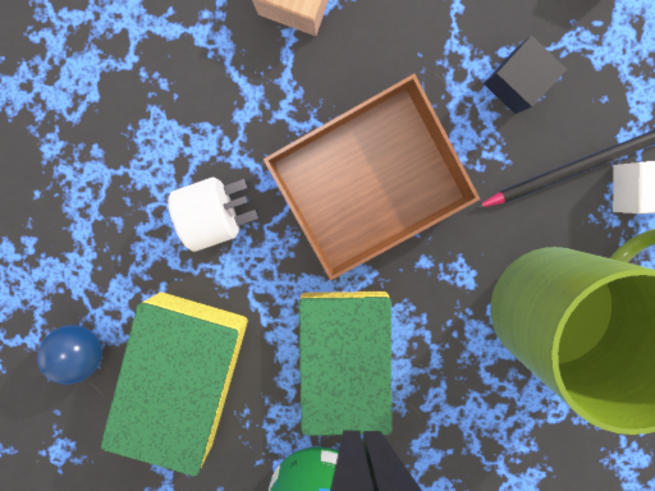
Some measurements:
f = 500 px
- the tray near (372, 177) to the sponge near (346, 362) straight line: 12.8 centimetres.
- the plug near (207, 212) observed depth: 31.6 centimetres.
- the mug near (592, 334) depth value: 35.7 centimetres.
